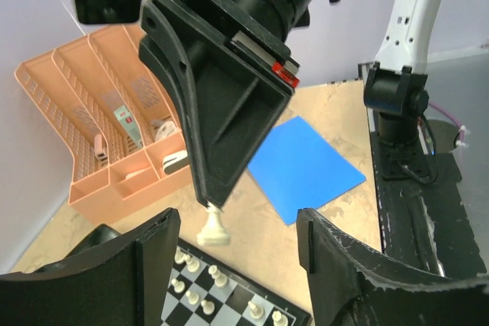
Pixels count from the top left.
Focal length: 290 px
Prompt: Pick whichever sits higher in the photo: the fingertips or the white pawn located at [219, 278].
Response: The fingertips

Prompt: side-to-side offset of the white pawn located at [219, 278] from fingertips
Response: Left by 5 cm

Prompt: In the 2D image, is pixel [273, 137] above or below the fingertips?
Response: Above

